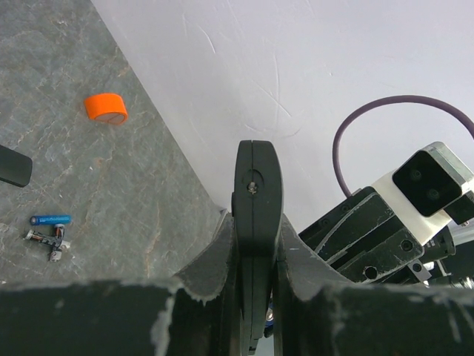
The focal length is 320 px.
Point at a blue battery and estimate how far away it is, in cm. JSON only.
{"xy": [49, 219], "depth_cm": 34.7}
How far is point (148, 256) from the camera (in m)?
0.488
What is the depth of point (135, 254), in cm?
46.2
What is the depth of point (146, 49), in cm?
67.9
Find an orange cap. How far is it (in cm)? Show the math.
Position in the image: (106, 109)
Endpoints: (105, 93), (105, 122)
Apparent size = 122 - 93 = 29 px
Real size ≈ 4.3 cm
Depth = focal length * real size / apparent size = 320 * 4.3 / 29 = 47.4 cm
